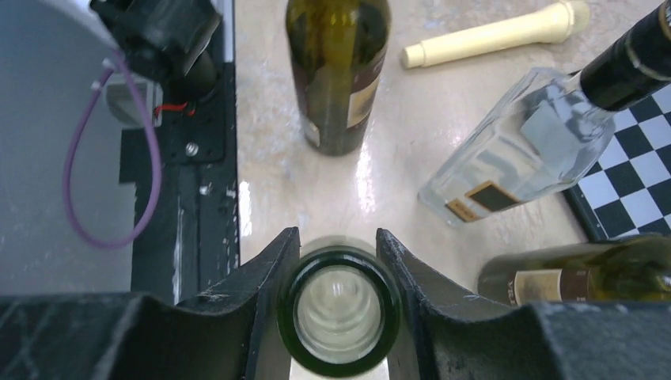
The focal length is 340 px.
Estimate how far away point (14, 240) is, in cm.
35.8
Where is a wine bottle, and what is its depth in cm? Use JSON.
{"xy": [336, 28], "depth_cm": 21.1}
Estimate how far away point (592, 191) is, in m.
0.381
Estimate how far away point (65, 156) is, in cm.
38.1
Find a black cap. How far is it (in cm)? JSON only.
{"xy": [627, 73], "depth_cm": 14.7}
